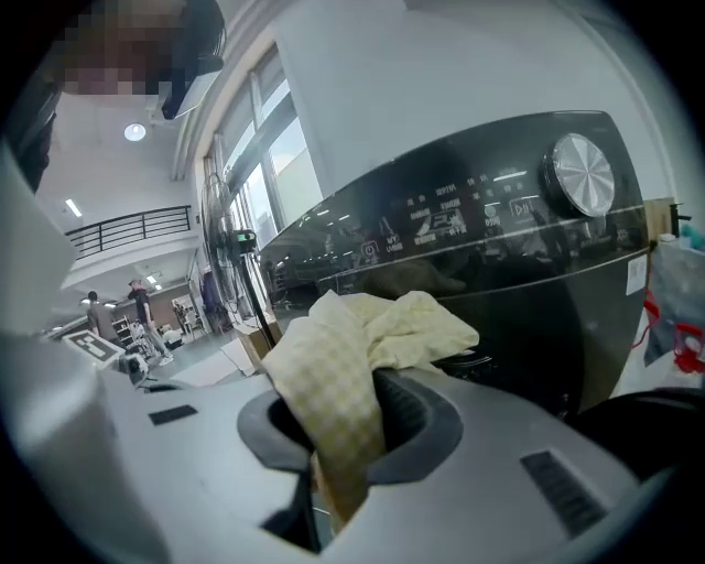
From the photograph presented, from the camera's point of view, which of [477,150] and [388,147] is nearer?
[477,150]

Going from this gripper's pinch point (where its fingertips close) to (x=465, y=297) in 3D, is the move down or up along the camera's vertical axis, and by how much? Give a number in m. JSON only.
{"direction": "up", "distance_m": 0.036}

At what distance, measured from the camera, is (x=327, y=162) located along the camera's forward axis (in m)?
0.98

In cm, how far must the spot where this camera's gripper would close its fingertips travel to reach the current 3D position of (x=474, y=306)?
12.1

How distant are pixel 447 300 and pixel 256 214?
2.66 metres

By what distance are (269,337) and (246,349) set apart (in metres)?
0.64

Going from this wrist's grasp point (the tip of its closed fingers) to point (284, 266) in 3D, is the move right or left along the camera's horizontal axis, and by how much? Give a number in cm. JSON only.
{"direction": "left", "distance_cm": 10.6}

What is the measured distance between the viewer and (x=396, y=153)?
29.78 inches

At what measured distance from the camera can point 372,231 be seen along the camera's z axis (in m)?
0.16

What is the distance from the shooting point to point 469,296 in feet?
0.41

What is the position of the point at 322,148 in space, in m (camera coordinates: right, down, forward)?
(-0.193, -0.897, 0.967)

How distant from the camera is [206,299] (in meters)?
2.68

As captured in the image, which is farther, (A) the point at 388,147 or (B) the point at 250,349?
(B) the point at 250,349

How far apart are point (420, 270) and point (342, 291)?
10.0cm

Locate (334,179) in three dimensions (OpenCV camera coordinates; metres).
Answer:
(-0.105, -0.651, 0.994)

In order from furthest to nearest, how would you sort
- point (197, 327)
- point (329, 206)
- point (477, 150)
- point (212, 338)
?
point (197, 327), point (212, 338), point (329, 206), point (477, 150)

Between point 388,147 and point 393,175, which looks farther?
point 388,147

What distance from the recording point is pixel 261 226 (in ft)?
7.00

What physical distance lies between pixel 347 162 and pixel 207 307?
3762 mm

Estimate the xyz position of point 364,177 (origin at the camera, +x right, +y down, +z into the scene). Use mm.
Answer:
(14, -100, 151)

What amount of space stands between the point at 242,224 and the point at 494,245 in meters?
3.02

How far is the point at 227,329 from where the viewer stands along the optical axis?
3357 millimetres

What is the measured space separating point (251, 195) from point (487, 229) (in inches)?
111.32

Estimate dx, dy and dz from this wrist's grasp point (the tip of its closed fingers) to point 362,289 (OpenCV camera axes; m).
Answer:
(0.021, -0.041, 0.083)

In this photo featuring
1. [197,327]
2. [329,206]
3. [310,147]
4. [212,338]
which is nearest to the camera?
[329,206]

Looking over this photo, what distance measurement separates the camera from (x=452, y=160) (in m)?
0.10

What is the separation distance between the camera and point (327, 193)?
3.442ft
